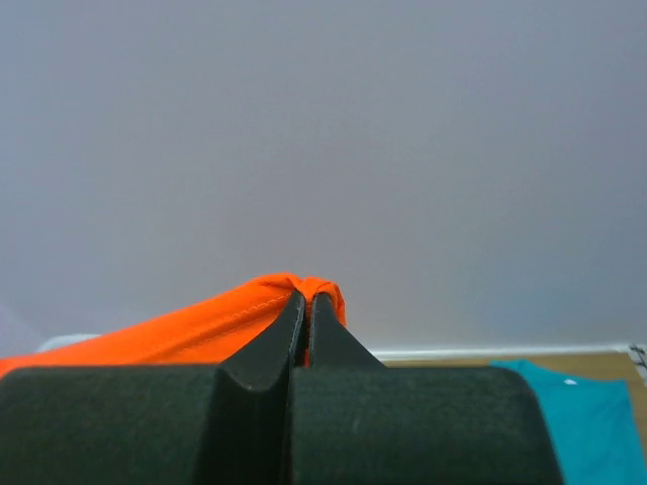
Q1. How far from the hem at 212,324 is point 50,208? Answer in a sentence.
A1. The direct distance between point 50,208 and the hem at 212,324 works out to 566 millimeters.

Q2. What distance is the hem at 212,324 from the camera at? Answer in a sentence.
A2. From where the picture was taken, the hem at 212,324 is about 191 millimeters away.

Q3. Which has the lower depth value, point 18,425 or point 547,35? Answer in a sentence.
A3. Between point 18,425 and point 547,35, the one more in the foreground is point 18,425.

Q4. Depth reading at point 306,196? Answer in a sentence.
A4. Along the camera's viewing axis, point 306,196 is 539 millimeters out.

